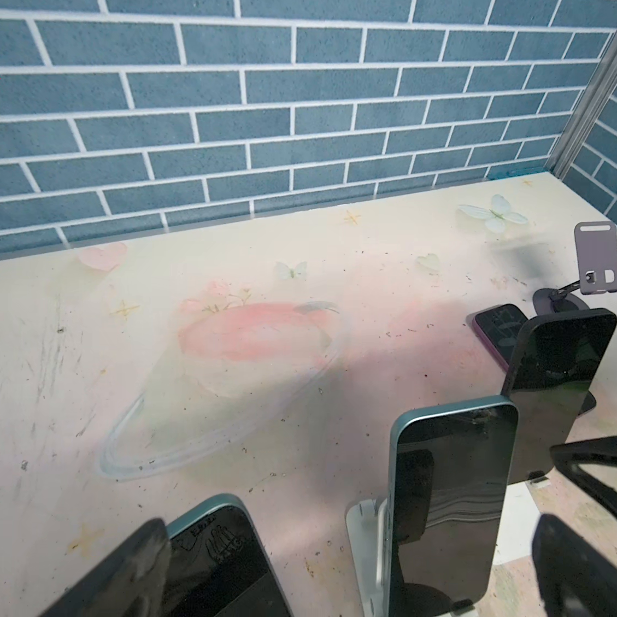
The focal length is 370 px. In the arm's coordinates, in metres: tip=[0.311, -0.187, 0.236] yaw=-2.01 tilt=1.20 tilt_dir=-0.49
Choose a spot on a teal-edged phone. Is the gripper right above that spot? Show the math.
Teal-edged phone: pixel (450, 501)
Where the gripper would land: below the image
Offset right in the image ≈ 0.073 m
Offset up in the image ≈ 0.041 m
Image right, in the arm's axes = (cos(yaw), sin(yaw)) = (cos(-2.01), sin(-2.01)) = (-0.425, -0.905)
Image up, in the arm's axes = (-sin(yaw), cos(yaw)) = (0.905, -0.425)
Move = offset right × image right + offset up × image up = 0.073 × (-0.425, -0.905) + 0.041 × (0.905, -0.425) = (0.006, -0.083) m
New position = tip + move = (0.311, -0.187) + (0.006, -0.083) = (0.317, -0.270) m
Length of the move = √(0.006² + (-0.083)²) = 0.083 m
Lined up (within 0.02 m)? 0.083 ≥ 0.02, so no
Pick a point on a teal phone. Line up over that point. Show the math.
Teal phone: pixel (223, 563)
Where the gripper would land: below the image
Offset right in the image ≈ -0.039 m
Offset up in the image ≈ 0.006 m
Image right, in the arm's axes = (cos(yaw), sin(yaw)) = (cos(-2.01), sin(-2.01)) = (-0.425, -0.905)
Image up, in the arm's axes = (-sin(yaw), cos(yaw)) = (0.905, -0.425)
Move = offset right × image right + offset up × image up = -0.039 × (-0.425, -0.905) + 0.006 × (0.905, -0.425) = (0.022, 0.033) m
New position = tip + move = (0.311, -0.187) + (0.022, 0.033) = (0.333, -0.154) m
Length of the move = √(0.022² + 0.033²) = 0.040 m
Lined up to begin with (within 0.02 m)? 0.040 ≥ 0.02, so no
